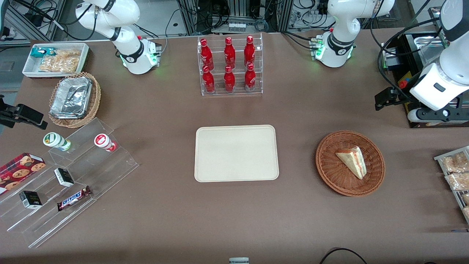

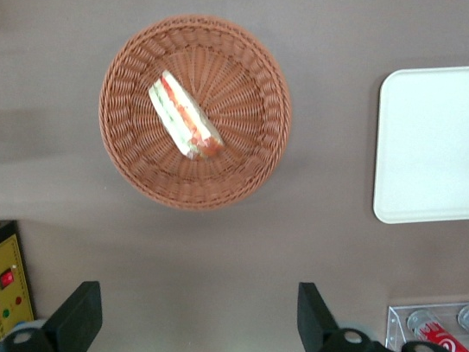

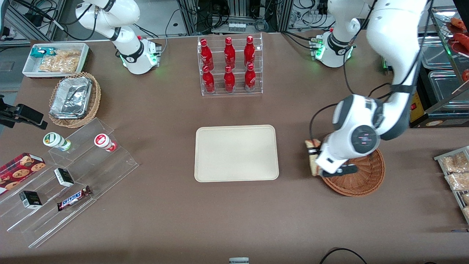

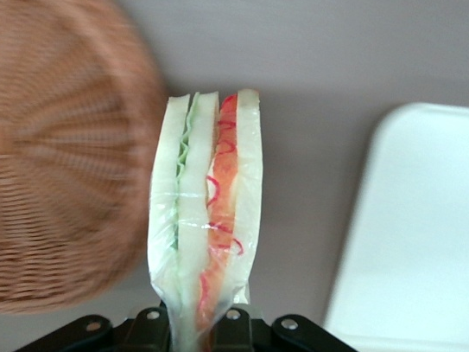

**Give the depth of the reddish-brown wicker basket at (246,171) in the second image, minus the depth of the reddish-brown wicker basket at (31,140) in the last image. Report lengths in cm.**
29.2 cm

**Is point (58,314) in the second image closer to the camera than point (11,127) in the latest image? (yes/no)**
Yes

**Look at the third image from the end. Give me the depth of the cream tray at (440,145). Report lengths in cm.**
About 58.7 cm

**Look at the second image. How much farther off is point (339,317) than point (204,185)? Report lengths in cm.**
About 9.6 cm

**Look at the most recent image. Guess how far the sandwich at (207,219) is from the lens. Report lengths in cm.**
About 12.3 cm

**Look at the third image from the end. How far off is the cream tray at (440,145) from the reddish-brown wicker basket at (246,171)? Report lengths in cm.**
About 34.3 cm

